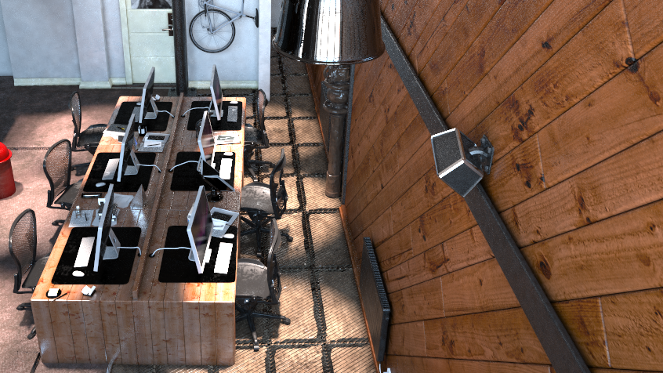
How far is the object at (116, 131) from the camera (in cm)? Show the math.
Endpoints: (105, 129), (124, 135)
True span ≈ 24.8 cm
Apparent span = √((124 − 105)² + (135 − 129)²) = 20 px
Focal length ≈ 690 px
Distance from the camera = focal length × true span ÷ apparent span = 690 × 24.8 ÷ 20 = 855.6 cm
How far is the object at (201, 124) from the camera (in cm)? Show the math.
Endpoints: (206, 110), (197, 140)
True span ≈ 39.4 cm
Apparent span = √((206 − 197)² + (140 − 110)²) = 31 px
Distance from the camera = focal length × true span ÷ apparent span = 690 × 39.4 ÷ 31 = 877.0 cm
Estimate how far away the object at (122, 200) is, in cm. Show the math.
Endpoints: (113, 199), (133, 199)
True span ≈ 20.3 cm
Apparent span = 133 − 113 = 20 px
Distance from the camera = focal length × true span ÷ apparent span = 690 × 20.3 ÷ 20 = 700.4 cm
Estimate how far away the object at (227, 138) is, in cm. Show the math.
Endpoints: (213, 138), (240, 137)
True span ≈ 32.1 cm
Apparent span = √((240 − 213)² + (138 − 137)²) = 27 px
Distance from the camera = focal length × true span ÷ apparent span = 690 × 32.1 ÷ 27 = 820.3 cm
